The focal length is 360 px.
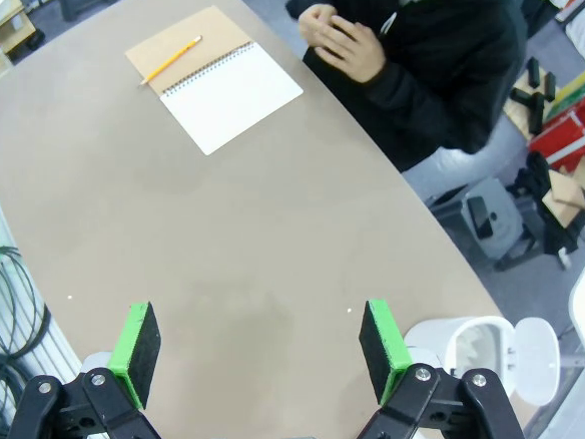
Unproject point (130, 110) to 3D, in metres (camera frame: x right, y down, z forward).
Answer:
(-0.274, -0.185, 0.561)

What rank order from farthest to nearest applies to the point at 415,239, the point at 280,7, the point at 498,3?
the point at 280,7 → the point at 415,239 → the point at 498,3

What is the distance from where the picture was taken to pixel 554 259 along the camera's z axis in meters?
1.696

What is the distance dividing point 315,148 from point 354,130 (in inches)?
3.24

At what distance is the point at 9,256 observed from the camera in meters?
0.579

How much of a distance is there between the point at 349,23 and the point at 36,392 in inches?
22.61

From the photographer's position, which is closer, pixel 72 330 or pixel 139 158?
pixel 72 330

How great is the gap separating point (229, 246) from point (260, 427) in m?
0.272

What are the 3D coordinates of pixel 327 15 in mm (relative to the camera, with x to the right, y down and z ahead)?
(55, -326, 521)

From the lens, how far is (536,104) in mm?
1881

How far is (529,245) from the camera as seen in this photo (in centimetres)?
144.9

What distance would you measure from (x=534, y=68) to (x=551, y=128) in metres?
0.675

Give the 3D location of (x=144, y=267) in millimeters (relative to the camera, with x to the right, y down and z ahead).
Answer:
(-216, 69, 502)

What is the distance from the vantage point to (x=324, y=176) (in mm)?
585

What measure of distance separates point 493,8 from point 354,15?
0.248 m

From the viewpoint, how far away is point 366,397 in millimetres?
503

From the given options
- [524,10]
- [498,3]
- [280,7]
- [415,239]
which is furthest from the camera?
[280,7]

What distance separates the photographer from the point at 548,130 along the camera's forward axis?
166.3cm

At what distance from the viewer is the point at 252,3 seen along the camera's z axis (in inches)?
69.63

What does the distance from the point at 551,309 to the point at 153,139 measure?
2047 mm

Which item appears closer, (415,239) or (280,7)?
(415,239)

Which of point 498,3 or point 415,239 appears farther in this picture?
point 415,239

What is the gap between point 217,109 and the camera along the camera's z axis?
58.5 centimetres
